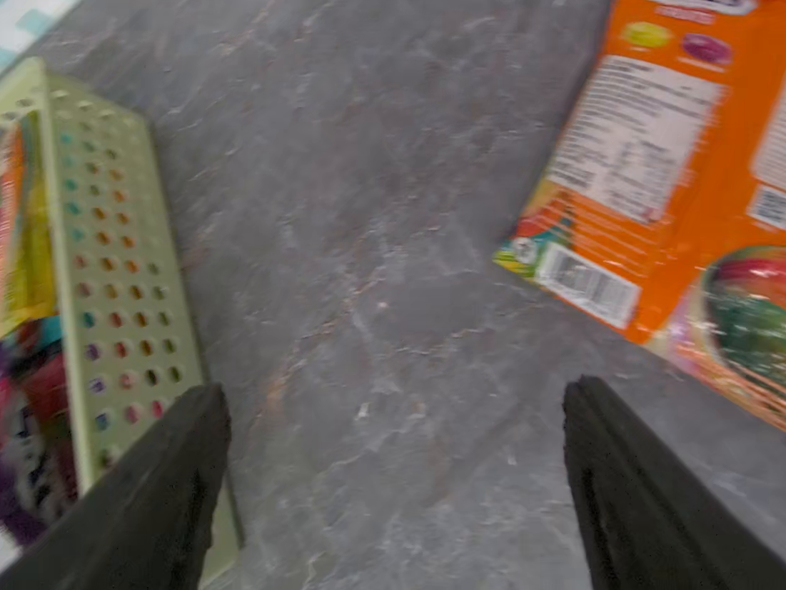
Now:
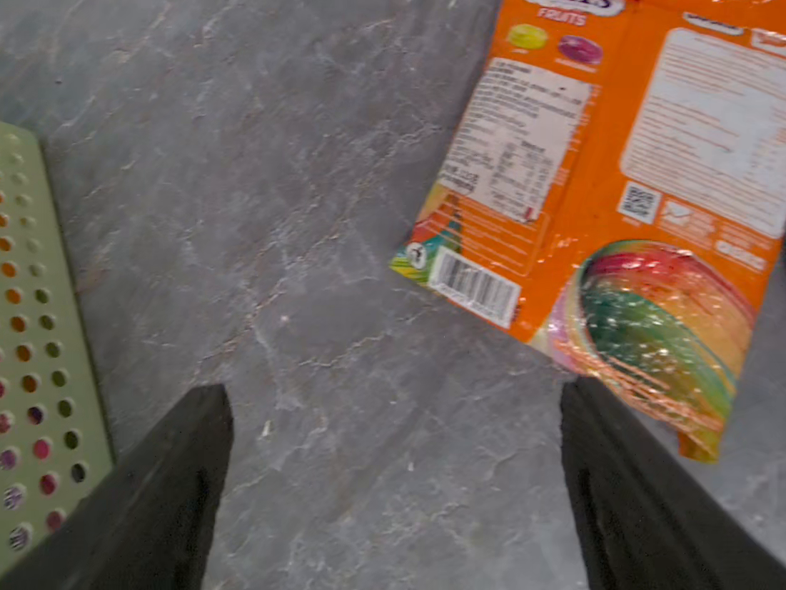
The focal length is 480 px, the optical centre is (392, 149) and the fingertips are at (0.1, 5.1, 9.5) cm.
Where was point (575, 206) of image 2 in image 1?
[701, 208]
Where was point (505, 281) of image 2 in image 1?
[622, 280]
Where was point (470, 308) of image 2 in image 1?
[582, 306]
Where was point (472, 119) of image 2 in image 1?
[585, 117]
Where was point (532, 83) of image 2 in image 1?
[652, 81]
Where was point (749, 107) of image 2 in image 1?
out of view
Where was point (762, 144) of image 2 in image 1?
out of view
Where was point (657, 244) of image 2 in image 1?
out of view
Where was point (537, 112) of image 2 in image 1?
[658, 111]
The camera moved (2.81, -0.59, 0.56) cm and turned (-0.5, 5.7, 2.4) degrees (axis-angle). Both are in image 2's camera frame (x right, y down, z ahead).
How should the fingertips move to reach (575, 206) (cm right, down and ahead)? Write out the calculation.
Match in image 1: (701, 208)
Lens distortion: small
Without the rotation = (701, 208) rotated by (0.5, -5.7, -2.4) degrees = (639, 189)
Disparity in x = 639 − 575 = 64 px
Pixels from centre = 639 − 392 = 247 px
Depth = (focal length × move right − pixels from centre × move ahead) ÷ disparity = (480 × 2.81 − 247 × 0.56) ÷ 64 = (1348.8 − 138.32) ÷ 64 = 1210.48 ÷ 64 = 18.9 cm
Right of the camera = (x − centre x) × depth ÷ focal length = (575 − 392) × 18.9 ÷ 480 = 7.2 cm
Down from the camera = (y − centre y) × depth ÷ focal length = (206 − 149) × 18.9 ÷ 480 = 2.2 cm
From the fingertips = (right, down, depth) − fingertips = (7.2, 2.2, 18.9) − (0.1, 5.1, 9.5) = (7.1, -2.9, 9.4) cm
Between the fingers? no
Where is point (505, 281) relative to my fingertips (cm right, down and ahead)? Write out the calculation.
Match in image 1: (622, 280)
Lens distortion: small
Without the rotation = (622, 280) rotated by (0.5, -5.7, -2.4) degrees = (570, 262)
Disparity in x = 570 − 505 = 65 px
Pixels from centre = 570 − 392 = 178 px
Depth = (focal length × move right − pixels from centre × move ahead) ÷ disparity = (480 × 2.81 − 178 × 0.56) ÷ 65 = (1348.8 − 99.68) ÷ 65 = 1249.12 ÷ 65 = 19.2 cm
Right of the camera ≈ 4.5 cm
Down from the camera ≈ 4.9 cm
From the fingertips = (right, down, depth) − fingertips = (4.5, 4.9, 19.2) − (0.1, 5.1, 9.5) = (4.4, -0.2, 9.7) cm
Between the fingers? no
